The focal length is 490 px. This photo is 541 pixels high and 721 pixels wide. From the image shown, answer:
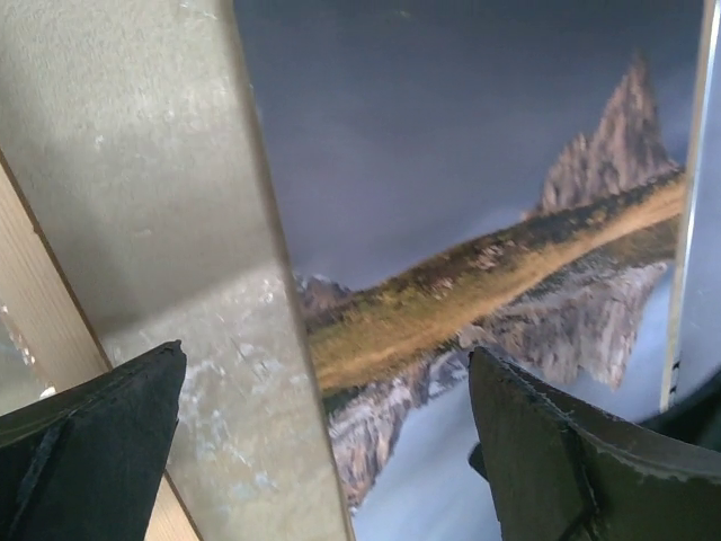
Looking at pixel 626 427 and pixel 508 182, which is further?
pixel 508 182

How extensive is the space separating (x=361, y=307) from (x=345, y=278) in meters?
0.017

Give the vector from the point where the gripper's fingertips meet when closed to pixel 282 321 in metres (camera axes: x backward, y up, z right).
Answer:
(-0.046, 0.005, -0.021)

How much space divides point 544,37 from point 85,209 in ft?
0.702

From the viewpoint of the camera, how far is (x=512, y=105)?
9.14 inches

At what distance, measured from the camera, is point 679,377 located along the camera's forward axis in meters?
0.479

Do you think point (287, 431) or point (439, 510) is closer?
point (287, 431)

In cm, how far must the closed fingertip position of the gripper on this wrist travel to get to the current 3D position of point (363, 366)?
7.8

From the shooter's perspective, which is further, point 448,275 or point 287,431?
point 448,275

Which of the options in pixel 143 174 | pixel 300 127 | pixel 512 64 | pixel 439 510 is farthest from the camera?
pixel 439 510

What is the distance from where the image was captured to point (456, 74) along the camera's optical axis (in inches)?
8.25

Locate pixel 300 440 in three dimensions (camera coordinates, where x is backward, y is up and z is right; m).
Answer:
(-0.215, -0.076, -0.027)

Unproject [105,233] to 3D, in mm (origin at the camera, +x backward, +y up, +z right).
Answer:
(-151, 12, -81)

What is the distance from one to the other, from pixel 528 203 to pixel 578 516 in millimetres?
201

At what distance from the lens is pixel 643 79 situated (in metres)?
0.284

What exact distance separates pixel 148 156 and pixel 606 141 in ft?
0.813

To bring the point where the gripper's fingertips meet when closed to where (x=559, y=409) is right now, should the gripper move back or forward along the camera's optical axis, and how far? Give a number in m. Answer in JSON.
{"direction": "back", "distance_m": 0.054}

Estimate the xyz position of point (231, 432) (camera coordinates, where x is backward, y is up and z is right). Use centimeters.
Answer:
(-19.5, -6.6, -5.3)

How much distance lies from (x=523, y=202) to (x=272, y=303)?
14.5cm

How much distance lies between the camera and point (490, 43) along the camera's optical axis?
0.215 meters

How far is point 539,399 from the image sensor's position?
0.325ft

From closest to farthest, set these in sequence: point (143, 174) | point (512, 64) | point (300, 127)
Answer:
point (143, 174) → point (300, 127) → point (512, 64)

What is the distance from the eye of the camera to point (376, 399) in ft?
0.765

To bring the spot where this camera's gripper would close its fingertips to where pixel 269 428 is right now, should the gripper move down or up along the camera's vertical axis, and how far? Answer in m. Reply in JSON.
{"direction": "down", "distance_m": 0.042}

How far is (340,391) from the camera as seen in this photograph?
0.219 m

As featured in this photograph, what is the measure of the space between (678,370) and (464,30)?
0.407 metres

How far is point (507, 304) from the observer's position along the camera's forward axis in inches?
10.62
